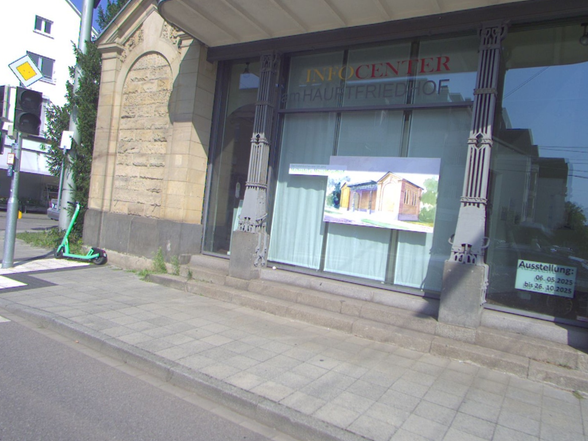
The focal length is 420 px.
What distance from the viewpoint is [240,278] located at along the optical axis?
666 cm

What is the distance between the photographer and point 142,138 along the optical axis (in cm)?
831

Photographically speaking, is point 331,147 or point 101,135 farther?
point 101,135

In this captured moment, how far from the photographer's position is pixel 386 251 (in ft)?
20.5

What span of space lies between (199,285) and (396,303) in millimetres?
3131

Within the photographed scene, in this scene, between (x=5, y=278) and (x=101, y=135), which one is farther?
(x=101, y=135)

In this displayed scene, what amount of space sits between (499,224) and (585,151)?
10.3ft

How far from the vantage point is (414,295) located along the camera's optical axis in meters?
5.73

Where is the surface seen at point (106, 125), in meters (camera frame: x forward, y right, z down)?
(8.81, -3.89, -1.89)

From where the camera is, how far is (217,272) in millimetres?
7130

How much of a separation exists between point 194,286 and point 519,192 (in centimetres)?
585

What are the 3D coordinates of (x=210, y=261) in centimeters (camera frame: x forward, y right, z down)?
(743, -148, 71)

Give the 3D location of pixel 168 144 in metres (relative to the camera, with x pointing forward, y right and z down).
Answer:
(7.85, -2.34, -1.36)

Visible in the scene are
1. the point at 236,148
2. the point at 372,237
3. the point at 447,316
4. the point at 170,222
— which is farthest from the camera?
the point at 236,148

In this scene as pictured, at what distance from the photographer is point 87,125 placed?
10259mm

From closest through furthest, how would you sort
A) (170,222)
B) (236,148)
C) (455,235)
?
(455,235), (170,222), (236,148)

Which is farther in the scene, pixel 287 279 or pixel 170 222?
pixel 170 222

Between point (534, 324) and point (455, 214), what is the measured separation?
1.69m

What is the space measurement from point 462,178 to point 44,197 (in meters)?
23.0

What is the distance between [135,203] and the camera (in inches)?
328

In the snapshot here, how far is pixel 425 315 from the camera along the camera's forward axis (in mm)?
5342

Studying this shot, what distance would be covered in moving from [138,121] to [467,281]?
6735 mm

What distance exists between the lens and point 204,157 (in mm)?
7734
